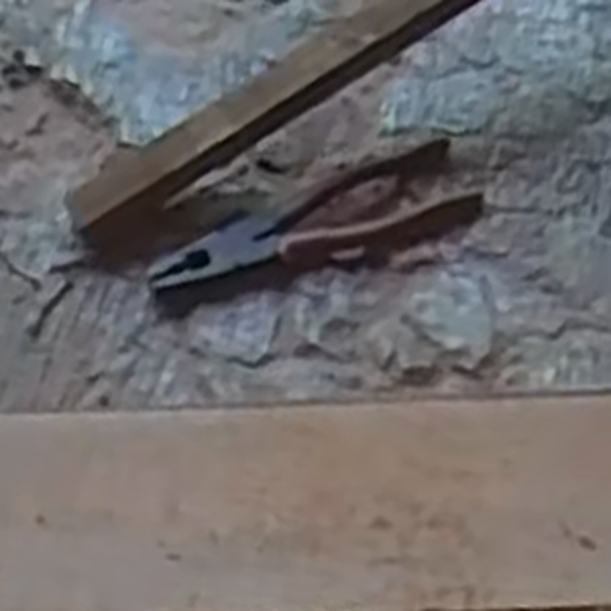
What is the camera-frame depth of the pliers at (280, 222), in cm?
95.5
